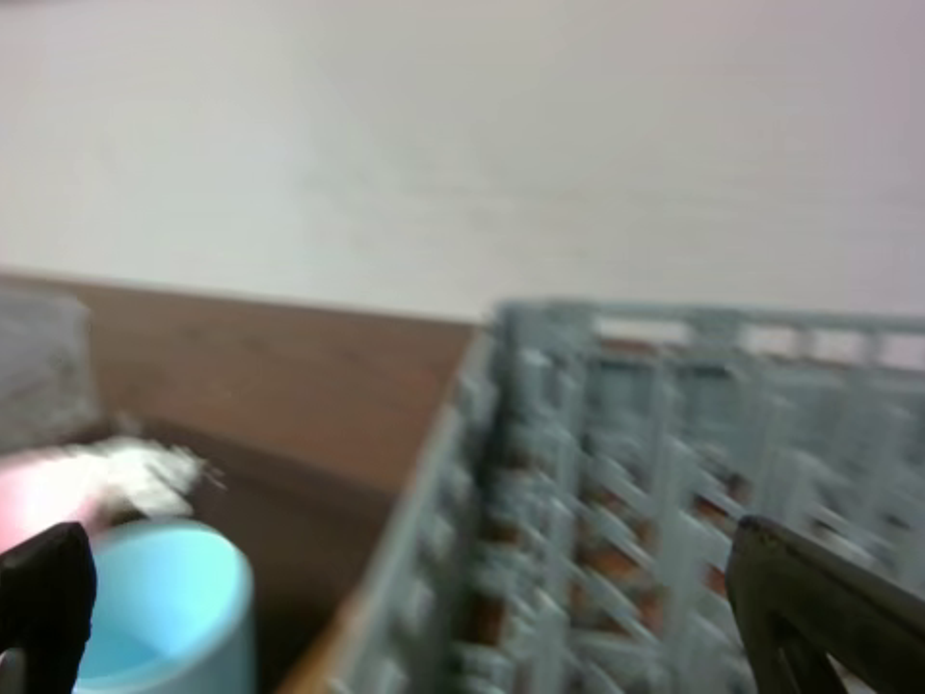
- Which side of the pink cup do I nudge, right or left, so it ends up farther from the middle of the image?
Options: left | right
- right
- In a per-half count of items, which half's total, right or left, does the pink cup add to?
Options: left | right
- left
